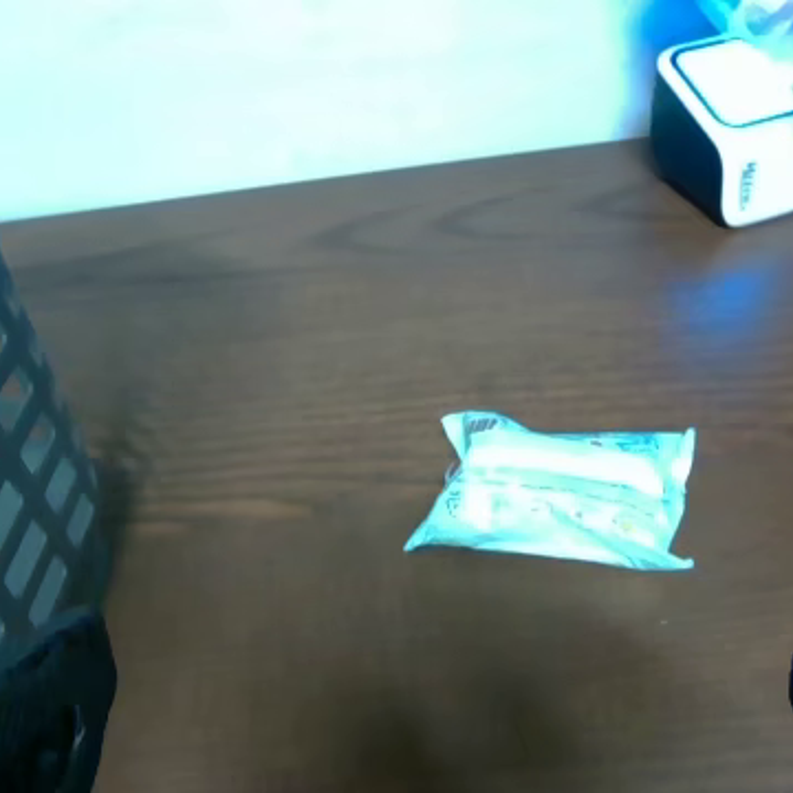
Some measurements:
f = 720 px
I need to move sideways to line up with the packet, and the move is 5.2 centimetres to the right.
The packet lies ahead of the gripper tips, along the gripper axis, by 19.6 centimetres.
